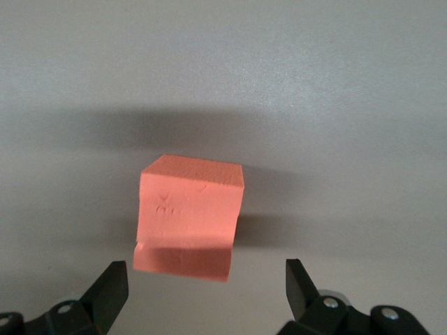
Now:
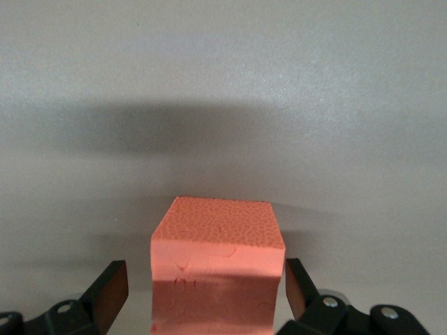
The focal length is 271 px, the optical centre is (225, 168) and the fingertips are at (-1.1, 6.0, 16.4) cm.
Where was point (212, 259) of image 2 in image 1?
[187, 192]
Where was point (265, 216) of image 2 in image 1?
[235, 171]
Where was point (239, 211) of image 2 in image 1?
[214, 166]
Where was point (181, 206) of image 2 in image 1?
[167, 159]
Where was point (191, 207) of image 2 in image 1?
[175, 161]
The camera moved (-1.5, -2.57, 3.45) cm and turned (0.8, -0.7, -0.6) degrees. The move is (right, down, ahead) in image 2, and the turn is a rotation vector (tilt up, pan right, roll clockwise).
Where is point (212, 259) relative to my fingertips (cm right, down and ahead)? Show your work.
In image 1: (187, 192)
Lens distortion: small
With the camera's turn undone = (187, 192) rotated by (-0.8, 0.7, 0.6) degrees = (190, 195)
Shift in y = 195 - 259 = -64 px
Pixels from centre = 195 - 168 = 27 px
Depth = (focal length × move down - pixels from centre × move ahead) / shift = (271 × (-2.57) - 27 × 3.45) / (-64) = (-696.47 - 93.15) / (-64) = -789.62 / (-64) = 12.3 cm
Right of the camera = (x - centre x) × depth / focal length = (212 - 225) × 12.3 / 271 = -0.6 cm
Down from the camera = (y - centre y) × depth / focal length = (259 - 168) × 12.3 / 271 = 4.1 cm
Offset = (right, down, depth) - fingertips = (-0.6, 4.1, 12.3) - (-1.1, 6.0, 16.4) = (0.5, -1.9, -4.1) cm
Between the fingers? no
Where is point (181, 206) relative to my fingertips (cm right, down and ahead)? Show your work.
In image 1: (167, 159)
Lens distortion: small
With the camera's turn undone = (167, 159) rotated by (-0.8, 0.7, 0.6) degrees = (171, 162)
Shift in y = 162 - 206 = -44 px
Pixels from centre = 162 - 168 = -6 px
Depth = (focal length × move down - pixels from centre × move ahead) / shift = (271 × (-2.57) - (-6) × 3.45) / (-44) = (-696.47 - (-20.7)) / (-44) = -675.77 / (-44) = 15.4 cm
Right of the camera = (x - centre x) × depth / focal length = (181 - 225) × 15.4 / 271 = -2.5 cm
Down from the camera = (y - centre y) × depth / focal length = (206 - 168) × 15.4 / 271 = 2.2 cm
Offset = (right, down, depth) - fingertips = (-2.5, 2.2, 15.4) - (-1.1, 6.0, 16.4) = (-1.4, -3.8, -1.0) cm
Between the fingers? no
